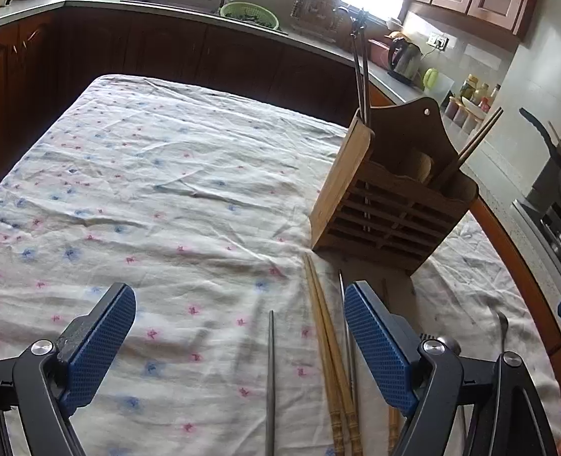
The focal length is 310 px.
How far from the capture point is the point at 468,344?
0.306 metres

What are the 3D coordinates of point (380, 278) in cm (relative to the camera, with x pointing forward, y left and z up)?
(33.4, -11.4, -5.8)

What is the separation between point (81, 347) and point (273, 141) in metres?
0.438

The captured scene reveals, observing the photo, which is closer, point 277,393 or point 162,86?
point 277,393

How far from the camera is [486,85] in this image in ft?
3.537

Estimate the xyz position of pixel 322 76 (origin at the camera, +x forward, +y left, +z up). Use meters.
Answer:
(1.303, -0.213, 0.692)

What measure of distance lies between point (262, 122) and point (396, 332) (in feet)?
1.548

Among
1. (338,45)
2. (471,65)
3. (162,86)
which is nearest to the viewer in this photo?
(162,86)

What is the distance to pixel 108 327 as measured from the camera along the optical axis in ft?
0.278

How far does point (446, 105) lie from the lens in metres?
1.258

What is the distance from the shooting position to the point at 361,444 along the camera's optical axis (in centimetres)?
19.1

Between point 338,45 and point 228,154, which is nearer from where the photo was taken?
point 228,154

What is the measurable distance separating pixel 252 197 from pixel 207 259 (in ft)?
0.370

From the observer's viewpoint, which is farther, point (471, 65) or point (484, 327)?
point (471, 65)

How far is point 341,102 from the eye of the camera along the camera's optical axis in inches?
54.90

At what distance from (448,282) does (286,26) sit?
167.8 cm

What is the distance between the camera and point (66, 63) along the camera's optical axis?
3.424 ft

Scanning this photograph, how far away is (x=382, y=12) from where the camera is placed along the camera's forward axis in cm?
168.5

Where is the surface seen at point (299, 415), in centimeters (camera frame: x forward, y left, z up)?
(19.6, -1.8, -13.6)

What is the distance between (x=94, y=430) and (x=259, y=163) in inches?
14.12

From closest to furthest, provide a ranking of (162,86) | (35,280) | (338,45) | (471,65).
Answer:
(35,280) → (162,86) → (471,65) → (338,45)

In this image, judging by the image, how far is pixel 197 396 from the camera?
0.181m

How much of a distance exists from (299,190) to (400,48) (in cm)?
138.9
